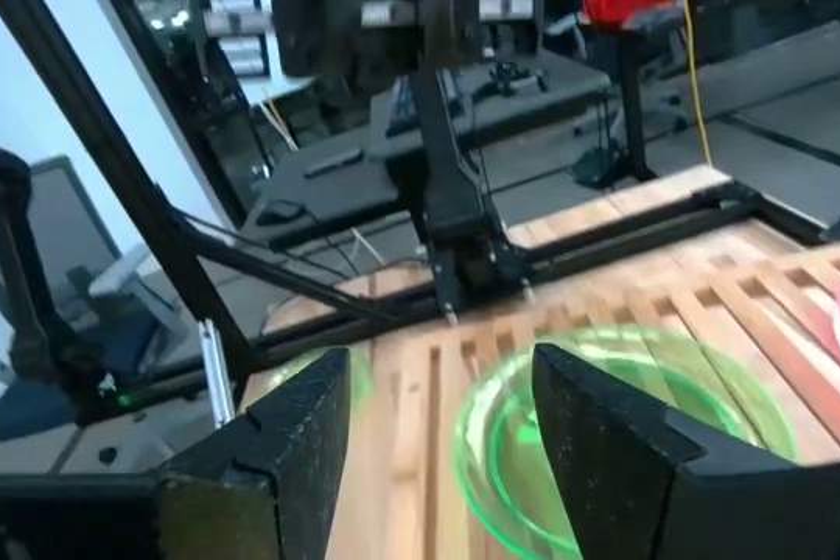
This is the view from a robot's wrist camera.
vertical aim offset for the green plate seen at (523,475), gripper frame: Down by 5.3 inches
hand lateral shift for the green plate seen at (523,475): Right by 2.2 inches
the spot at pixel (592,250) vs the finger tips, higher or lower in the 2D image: Higher
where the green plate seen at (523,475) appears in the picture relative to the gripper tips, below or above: Below
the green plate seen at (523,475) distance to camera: 10.5 inches
